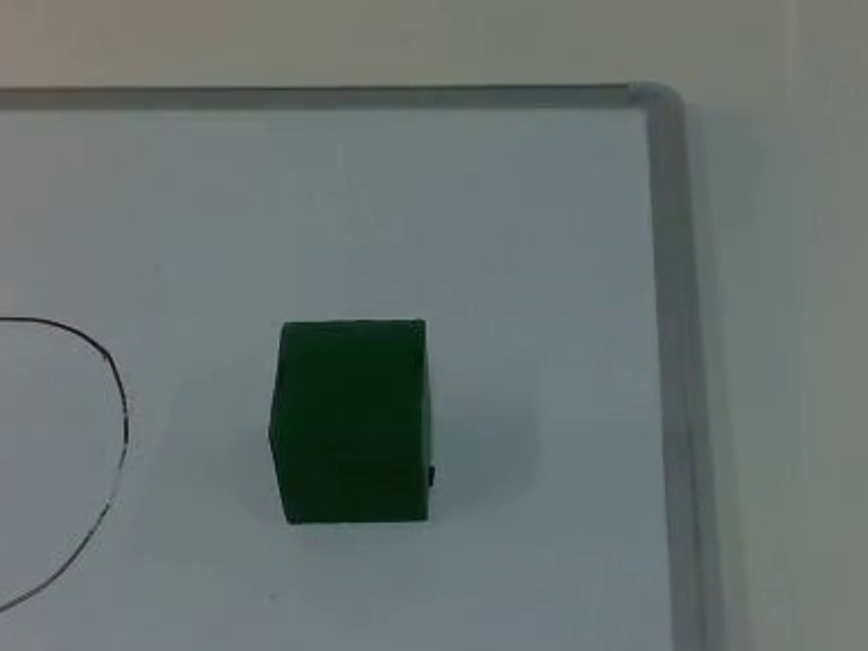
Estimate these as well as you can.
the green cube at pixel [350, 420] - width (mm): 51
